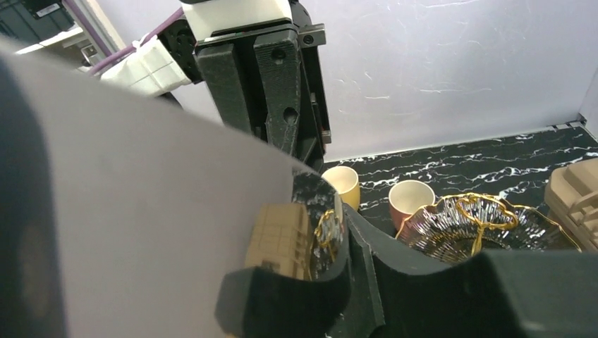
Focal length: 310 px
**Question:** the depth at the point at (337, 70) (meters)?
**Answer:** ~0.702 meters

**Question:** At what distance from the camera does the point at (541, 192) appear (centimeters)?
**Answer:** ~61.8 centimeters

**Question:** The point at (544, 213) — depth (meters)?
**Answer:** ~0.586 meters

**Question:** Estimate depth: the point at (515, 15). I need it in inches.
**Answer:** ~23.7 inches

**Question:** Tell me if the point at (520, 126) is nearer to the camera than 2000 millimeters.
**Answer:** yes

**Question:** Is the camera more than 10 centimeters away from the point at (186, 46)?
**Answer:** yes

